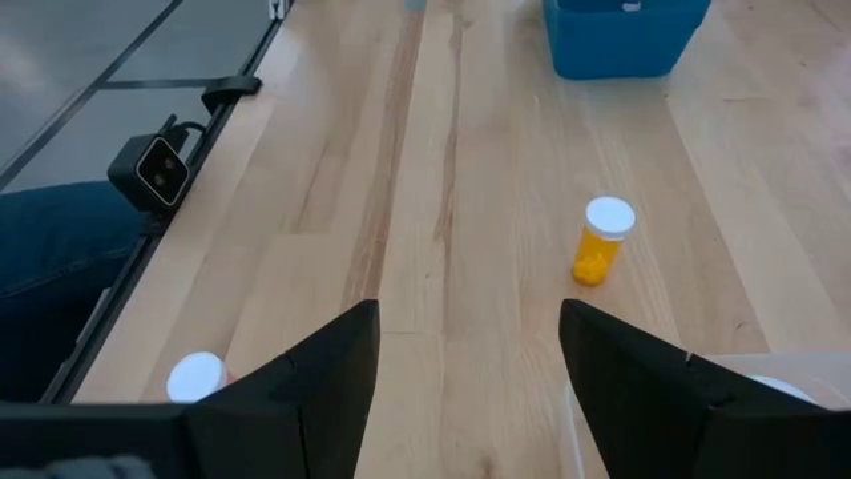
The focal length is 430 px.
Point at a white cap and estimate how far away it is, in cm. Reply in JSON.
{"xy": [609, 214], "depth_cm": 23.7}
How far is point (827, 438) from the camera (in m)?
0.04
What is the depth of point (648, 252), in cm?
29.1
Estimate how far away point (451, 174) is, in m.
0.35
